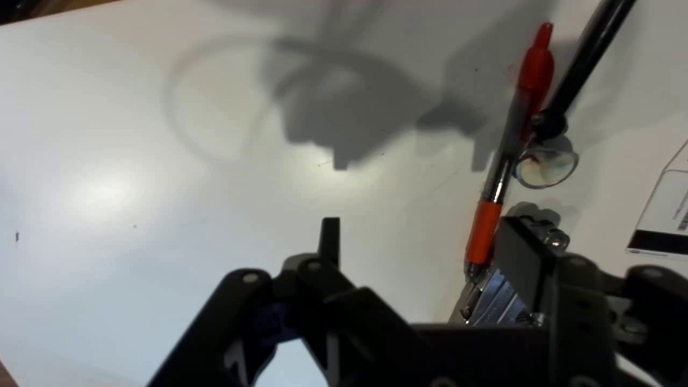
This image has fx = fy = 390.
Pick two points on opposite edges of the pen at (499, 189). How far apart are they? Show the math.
Real size ≈ 14.2 cm
Edges: (471, 279), (551, 24)
Size in pixels = sqrt((551 - 471)^2 + (279 - 24)^2) = 267 px
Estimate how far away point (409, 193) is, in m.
0.222
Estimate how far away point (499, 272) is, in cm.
22.7
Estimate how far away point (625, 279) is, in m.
0.117
